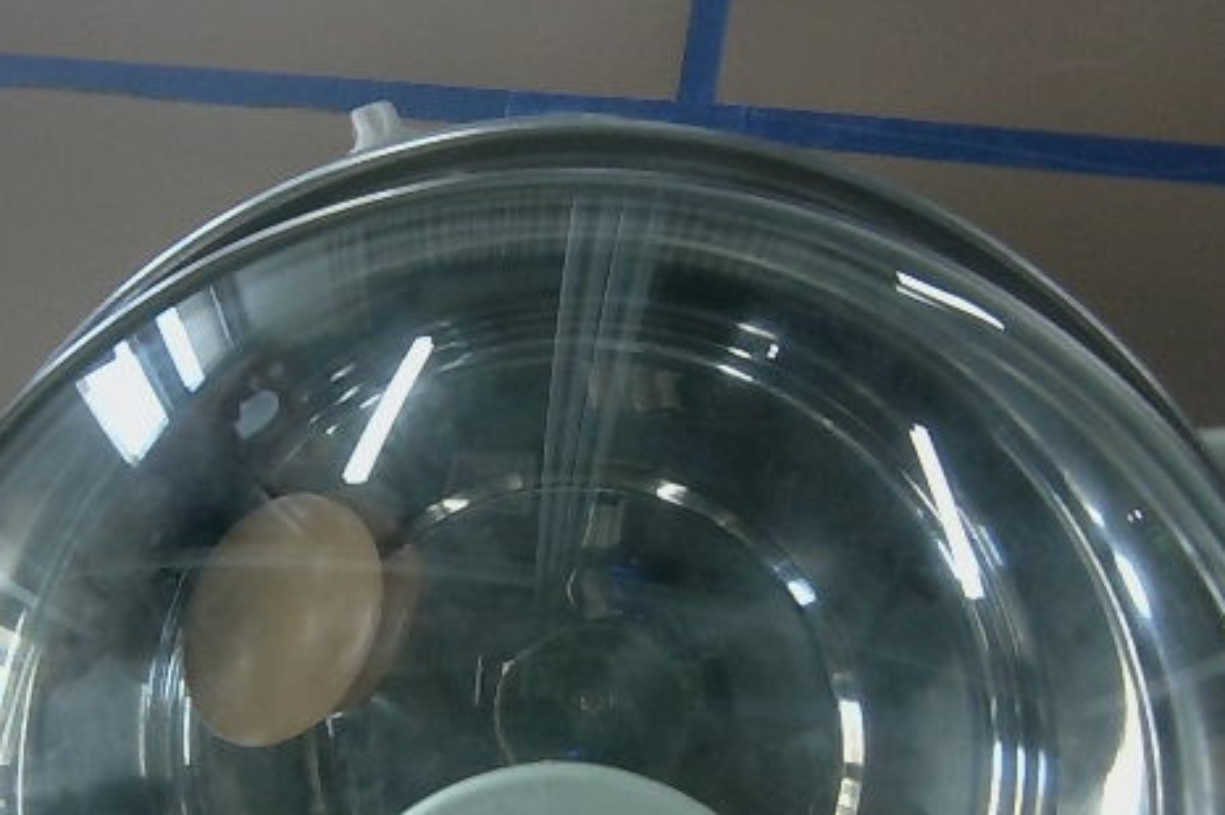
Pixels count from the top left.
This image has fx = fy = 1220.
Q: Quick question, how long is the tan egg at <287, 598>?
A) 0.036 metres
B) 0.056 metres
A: B)
